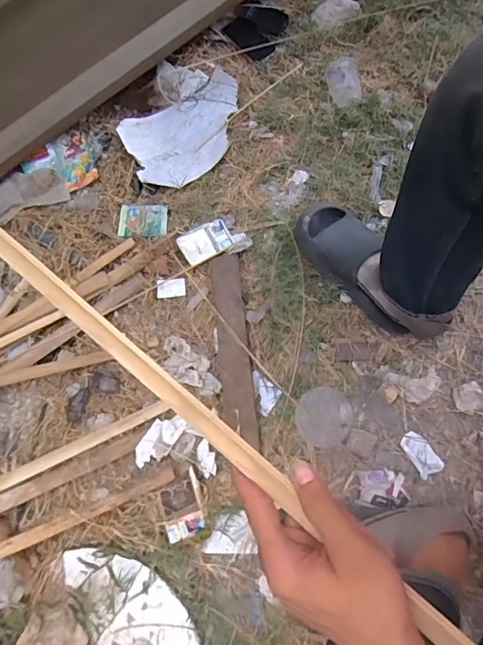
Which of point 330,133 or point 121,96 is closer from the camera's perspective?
point 330,133

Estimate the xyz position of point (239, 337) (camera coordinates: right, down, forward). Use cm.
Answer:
(-0.1, 1.9, 80.0)

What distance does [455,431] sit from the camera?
2.488ft

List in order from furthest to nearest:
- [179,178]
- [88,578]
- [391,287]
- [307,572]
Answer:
[179,178] > [88,578] > [391,287] > [307,572]

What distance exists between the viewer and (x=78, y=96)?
91.6 cm

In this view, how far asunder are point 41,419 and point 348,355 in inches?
21.31

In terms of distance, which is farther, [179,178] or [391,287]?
[179,178]

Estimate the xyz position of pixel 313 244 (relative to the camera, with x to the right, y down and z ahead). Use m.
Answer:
(0.126, -0.139, 0.760)

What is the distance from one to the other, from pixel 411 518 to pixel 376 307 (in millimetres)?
322

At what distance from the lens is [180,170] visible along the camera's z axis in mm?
895

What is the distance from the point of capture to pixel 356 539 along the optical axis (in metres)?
0.320

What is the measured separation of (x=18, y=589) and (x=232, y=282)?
1.804 feet

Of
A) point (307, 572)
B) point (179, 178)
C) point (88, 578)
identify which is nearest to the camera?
point (307, 572)

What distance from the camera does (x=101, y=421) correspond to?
0.827 meters

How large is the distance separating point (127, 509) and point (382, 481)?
0.412m

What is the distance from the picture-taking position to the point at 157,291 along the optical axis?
857mm

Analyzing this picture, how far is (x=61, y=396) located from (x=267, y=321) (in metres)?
0.382

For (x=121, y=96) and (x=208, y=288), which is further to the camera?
(x=121, y=96)

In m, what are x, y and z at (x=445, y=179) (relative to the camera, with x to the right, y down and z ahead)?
(0.203, -0.143, 0.418)

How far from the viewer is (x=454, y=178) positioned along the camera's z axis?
0.404 metres

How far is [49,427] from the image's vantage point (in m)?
0.835

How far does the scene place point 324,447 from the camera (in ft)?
2.567

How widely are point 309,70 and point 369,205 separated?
34.6cm
